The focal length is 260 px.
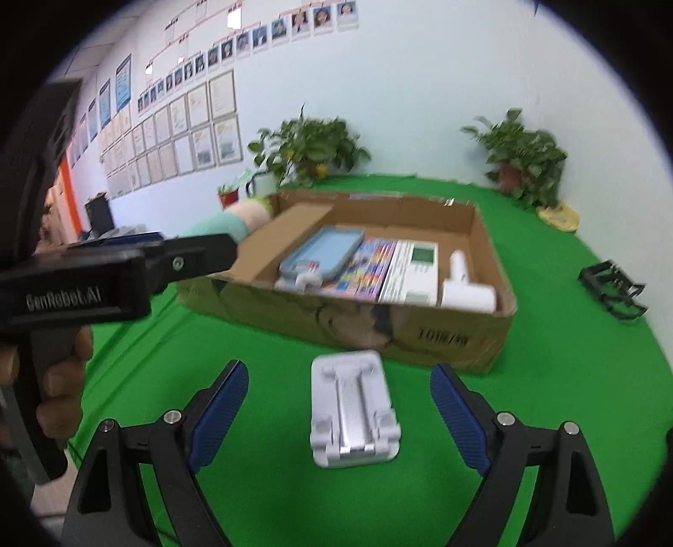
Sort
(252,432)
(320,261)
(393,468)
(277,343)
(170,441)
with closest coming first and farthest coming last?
(170,441) < (393,468) < (252,432) < (277,343) < (320,261)

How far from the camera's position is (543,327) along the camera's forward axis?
258 mm

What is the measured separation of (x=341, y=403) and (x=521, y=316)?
10.38 inches

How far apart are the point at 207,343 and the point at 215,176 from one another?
5.055 feet

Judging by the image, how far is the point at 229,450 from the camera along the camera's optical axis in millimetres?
170

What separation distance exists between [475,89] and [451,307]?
3.747 ft

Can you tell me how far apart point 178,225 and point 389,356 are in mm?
2144

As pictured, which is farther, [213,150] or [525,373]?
[213,150]

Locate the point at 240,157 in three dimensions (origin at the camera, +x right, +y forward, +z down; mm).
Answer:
(-582, 1295, -783)

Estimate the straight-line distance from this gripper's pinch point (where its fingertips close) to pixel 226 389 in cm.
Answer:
6.1

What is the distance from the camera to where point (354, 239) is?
37.8 cm

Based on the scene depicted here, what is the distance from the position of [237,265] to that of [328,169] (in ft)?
3.291

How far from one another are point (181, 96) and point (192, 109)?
7.06 inches

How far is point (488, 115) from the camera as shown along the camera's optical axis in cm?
78.6

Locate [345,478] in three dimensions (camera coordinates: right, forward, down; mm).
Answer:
(4, 152, 135)

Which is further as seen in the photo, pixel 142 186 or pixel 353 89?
pixel 142 186

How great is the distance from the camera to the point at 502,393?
0.643 ft

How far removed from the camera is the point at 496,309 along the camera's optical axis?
220 millimetres

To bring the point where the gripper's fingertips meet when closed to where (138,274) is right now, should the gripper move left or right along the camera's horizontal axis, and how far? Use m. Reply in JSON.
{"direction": "left", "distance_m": 0.055}

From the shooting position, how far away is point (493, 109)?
0.758 meters

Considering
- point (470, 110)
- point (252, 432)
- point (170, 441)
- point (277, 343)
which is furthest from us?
point (470, 110)

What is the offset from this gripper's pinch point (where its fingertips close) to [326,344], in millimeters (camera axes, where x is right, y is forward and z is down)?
(-14, 128, 17)

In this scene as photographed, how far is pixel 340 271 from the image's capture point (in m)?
0.314

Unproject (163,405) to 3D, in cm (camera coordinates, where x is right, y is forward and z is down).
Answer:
(-18.0, 20.0, 11.6)

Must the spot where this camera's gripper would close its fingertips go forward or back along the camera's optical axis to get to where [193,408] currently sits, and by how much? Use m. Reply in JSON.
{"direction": "back", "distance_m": 0.057}

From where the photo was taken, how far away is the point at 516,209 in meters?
0.689

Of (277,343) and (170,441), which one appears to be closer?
(170,441)
